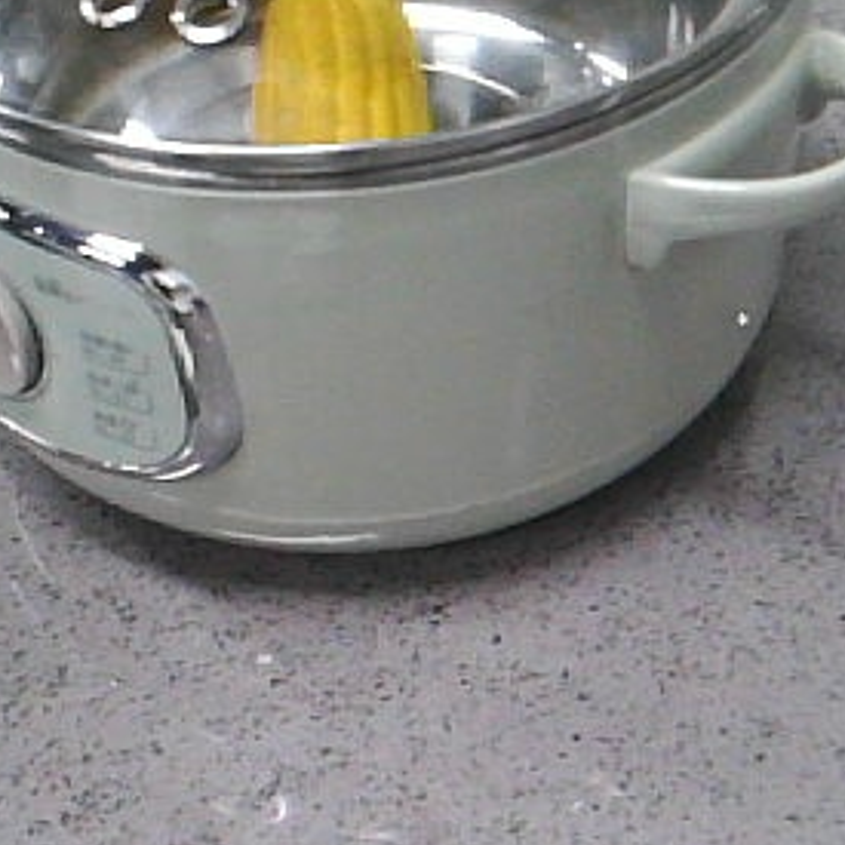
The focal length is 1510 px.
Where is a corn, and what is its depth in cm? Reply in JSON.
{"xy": [339, 78], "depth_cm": 40.5}
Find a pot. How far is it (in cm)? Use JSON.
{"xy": [382, 339], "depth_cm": 32.9}
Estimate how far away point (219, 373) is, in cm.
33.3
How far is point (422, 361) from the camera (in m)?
0.335
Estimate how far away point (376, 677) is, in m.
0.382
